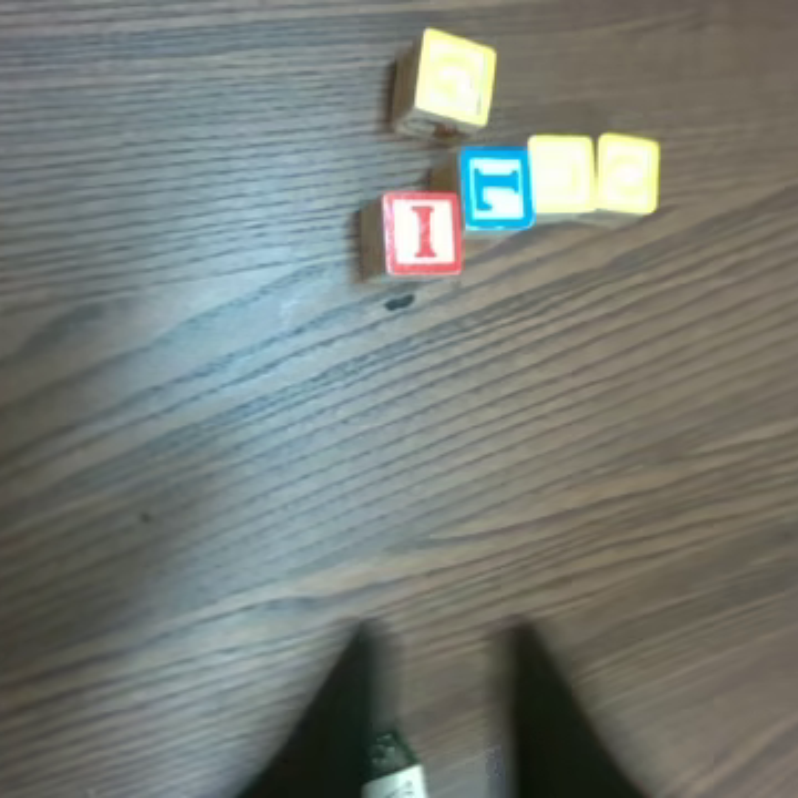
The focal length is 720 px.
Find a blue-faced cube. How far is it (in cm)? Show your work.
Location: (486, 174)
Endpoints: (484, 147), (484, 233)
Size in the image = 233 − 147 = 86 px
Actual size ≈ 3.2 cm
Depth = focal length × actual size ÷ size in the image = 720 × 3.2 ÷ 86 = 26.8 cm
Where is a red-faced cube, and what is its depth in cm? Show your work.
Location: (413, 224)
Endpoints: (412, 191), (412, 278)
Size in the image = 278 − 191 = 87 px
Actual size ≈ 3.1 cm
Depth = focal length × actual size ÷ size in the image = 720 × 3.1 ÷ 87 = 25.7 cm
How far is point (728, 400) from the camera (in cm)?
36.5
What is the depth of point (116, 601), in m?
0.261
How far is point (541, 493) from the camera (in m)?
0.326
